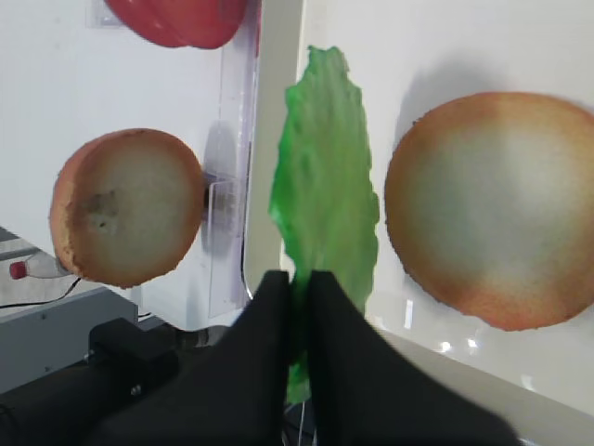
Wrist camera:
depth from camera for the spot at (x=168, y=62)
Approx. 0.317 m
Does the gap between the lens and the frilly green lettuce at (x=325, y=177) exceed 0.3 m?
No
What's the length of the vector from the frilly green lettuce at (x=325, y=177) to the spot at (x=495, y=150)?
Approx. 0.088 m
